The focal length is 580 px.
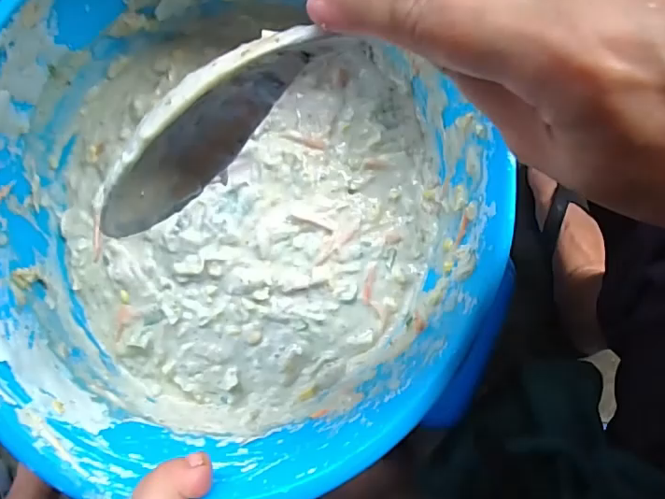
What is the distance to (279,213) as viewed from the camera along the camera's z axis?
30.8 centimetres

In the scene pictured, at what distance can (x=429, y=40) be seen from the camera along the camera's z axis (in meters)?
0.122

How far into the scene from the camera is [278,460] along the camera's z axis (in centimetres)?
25.2

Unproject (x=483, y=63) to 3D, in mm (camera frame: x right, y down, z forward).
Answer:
(30, -41, 118)

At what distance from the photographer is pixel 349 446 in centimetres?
23.5

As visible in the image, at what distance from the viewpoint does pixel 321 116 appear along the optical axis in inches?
12.51

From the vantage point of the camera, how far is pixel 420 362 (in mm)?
247

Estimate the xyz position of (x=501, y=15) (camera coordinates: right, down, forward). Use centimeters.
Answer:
(3.2, -5.1, 11.1)

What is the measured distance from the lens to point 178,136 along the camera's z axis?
204 mm

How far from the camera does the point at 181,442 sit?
0.283 m

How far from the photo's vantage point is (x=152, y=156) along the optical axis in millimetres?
201

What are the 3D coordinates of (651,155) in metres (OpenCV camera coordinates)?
(0.068, -0.023, 0.111)
